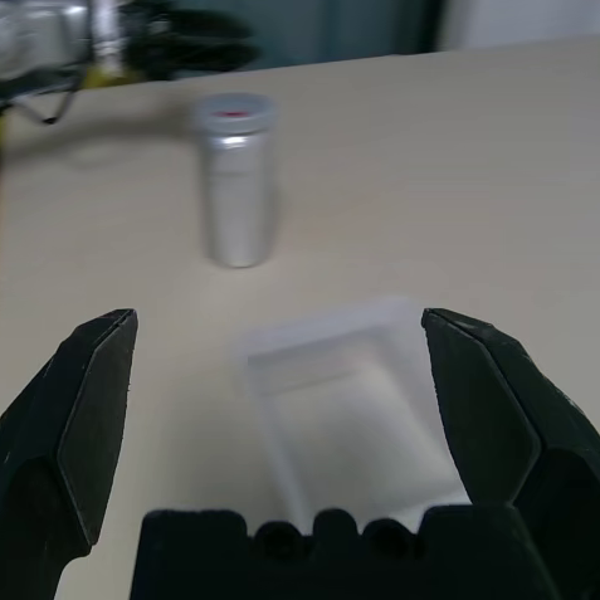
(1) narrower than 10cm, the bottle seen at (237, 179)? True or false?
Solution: true
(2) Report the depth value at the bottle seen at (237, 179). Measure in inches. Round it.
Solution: I'd say 13in.
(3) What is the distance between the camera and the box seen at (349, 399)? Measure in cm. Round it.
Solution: The depth is 27cm.
